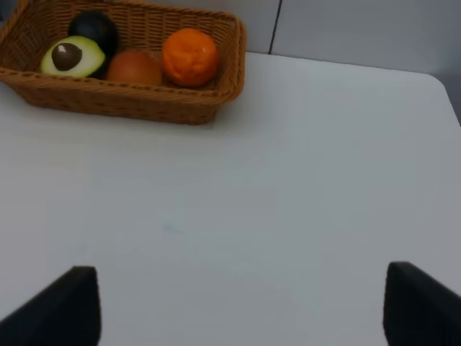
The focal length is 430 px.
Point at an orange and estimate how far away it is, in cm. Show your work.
Location: (189, 53)
Edges: (162, 57), (218, 57)
Size in pixels = 218 - 162 = 56 px
Physical size ≈ 7.2 cm
Distance from the camera = focal length × physical size / size in pixels = 430 × 7.2 / 56 = 55.3 cm
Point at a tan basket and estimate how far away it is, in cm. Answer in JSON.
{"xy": [39, 21], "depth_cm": 58.1}
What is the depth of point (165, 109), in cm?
51.5
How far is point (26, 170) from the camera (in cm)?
47.1
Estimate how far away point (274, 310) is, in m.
0.39
